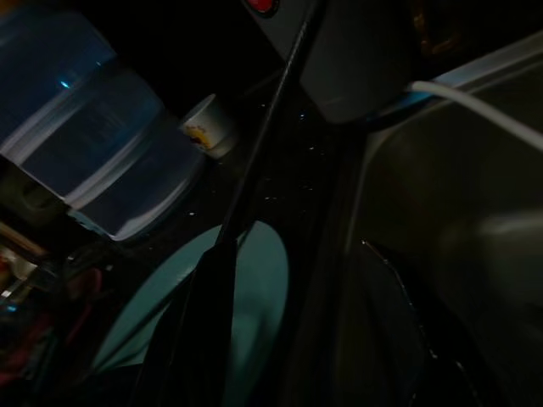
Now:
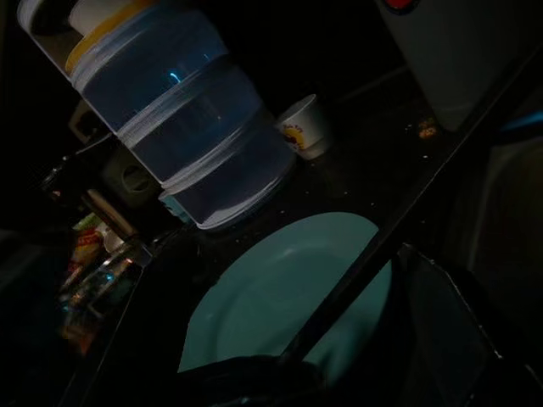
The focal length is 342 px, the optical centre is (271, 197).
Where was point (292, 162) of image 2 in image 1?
[200, 162]
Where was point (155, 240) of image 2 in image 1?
[69, 258]
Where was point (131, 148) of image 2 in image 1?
[19, 165]
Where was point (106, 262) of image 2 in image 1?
[6, 293]
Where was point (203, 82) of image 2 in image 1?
[92, 89]
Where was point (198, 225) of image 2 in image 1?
[112, 237]
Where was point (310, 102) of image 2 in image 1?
[209, 102]
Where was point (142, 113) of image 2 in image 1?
[24, 126]
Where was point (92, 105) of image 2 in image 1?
out of view
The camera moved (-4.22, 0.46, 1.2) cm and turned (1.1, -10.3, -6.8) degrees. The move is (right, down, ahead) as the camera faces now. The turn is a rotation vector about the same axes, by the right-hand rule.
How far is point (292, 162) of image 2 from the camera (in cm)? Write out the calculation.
In image 1: (200, 162)
Lens distortion: small
Corrected for the turn = (200, 162) rotated by (-1.1, 10.3, 6.8) degrees = (267, 165)
Parallax in x = 267 - 292 = -25 px
Pixels from centre = 267 - 271 = -4 px
Depth = (focal length * move right - pixels from centre * move ahead) / parallax = (342 * (-4.22) - (-4) * 1.2) / (-25) = (-1443.24 - (-4.8)) / (-25) = -1438.44 / (-25) = 57.5 cm
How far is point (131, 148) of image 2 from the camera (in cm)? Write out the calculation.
In image 1: (19, 165)
Lens distortion: small
Corrected for the turn = (19, 165) rotated by (-1.1, 10.3, 6.8) degrees = (108, 151)
Parallax in x = 108 - 131 = -23 px
Pixels from centre = 108 - 271 = -163 px
Depth = (focal length * move right - pixels from centre * move ahead) / parallax = (342 * (-4.22) - (-163) * 1.2) / (-23) = (-1443.24 - (-195.6)) / (-23) = -1247.64 / (-23) = 54.2 cm
